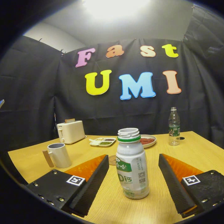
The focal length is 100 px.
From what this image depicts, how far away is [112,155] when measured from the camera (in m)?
0.409

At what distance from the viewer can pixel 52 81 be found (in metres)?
1.117

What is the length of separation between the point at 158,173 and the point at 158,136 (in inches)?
16.95

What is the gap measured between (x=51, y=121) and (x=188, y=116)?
59.15 inches

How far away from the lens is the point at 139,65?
2.891 ft

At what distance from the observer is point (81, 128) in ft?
2.520

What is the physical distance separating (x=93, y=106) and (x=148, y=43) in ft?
3.334

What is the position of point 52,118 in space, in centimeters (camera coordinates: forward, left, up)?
(112.3, 75.5, -8.7)

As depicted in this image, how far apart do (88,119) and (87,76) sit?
0.522m

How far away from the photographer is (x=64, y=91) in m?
1.102

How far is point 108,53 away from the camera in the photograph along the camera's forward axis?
0.978 meters

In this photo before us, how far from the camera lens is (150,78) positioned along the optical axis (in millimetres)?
848

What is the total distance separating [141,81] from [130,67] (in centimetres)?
21.3

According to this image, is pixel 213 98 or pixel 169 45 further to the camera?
pixel 169 45

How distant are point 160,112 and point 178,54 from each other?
2.627 feet

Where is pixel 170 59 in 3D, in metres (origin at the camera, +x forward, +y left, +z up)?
(0.796, -0.567, 0.651)

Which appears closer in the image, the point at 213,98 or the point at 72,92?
the point at 213,98

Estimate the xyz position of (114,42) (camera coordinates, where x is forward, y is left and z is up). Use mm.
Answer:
(970, 35, 970)

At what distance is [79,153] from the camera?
0.474m

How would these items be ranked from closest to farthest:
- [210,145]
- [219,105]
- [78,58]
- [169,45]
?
[210,145] < [219,105] < [169,45] < [78,58]

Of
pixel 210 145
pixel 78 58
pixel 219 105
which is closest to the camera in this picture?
pixel 210 145

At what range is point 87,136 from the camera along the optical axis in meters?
0.812

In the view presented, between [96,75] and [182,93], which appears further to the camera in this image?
[96,75]
